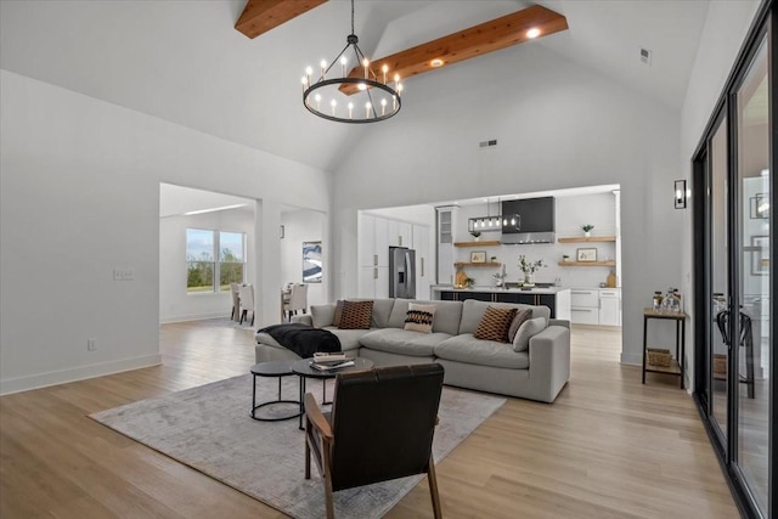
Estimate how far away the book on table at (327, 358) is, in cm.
332.6
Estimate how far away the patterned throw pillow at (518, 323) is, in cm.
428.9
